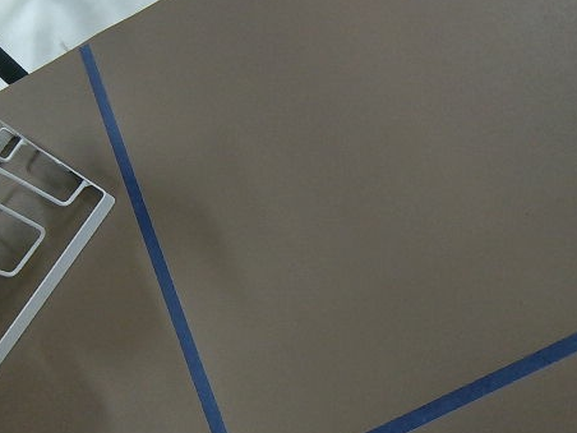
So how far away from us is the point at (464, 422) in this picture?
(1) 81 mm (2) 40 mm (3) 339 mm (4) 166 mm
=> (3) 339 mm
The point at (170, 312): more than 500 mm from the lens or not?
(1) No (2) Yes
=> (1) No
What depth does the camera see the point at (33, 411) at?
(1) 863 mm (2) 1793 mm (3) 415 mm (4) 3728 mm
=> (3) 415 mm
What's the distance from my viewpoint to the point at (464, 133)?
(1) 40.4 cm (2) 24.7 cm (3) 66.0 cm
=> (1) 40.4 cm
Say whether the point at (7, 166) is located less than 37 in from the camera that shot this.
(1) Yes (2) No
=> (1) Yes
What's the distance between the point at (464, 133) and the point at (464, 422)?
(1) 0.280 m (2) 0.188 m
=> (2) 0.188 m
